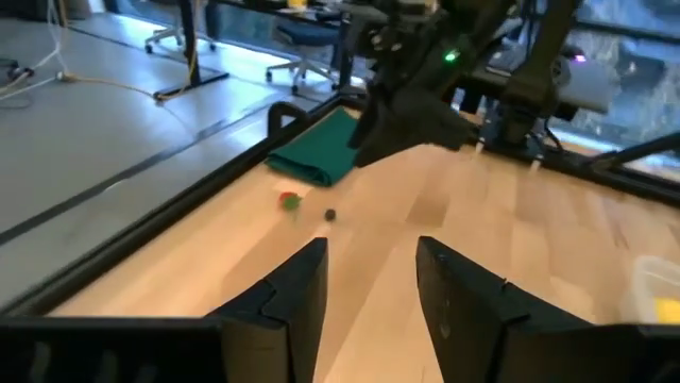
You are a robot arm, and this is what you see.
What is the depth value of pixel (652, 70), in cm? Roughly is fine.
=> 272 centimetres
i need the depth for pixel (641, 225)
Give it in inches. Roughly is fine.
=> 21 inches
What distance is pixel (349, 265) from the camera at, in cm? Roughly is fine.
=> 39 centimetres
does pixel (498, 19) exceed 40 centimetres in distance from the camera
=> no
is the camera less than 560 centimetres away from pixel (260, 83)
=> yes
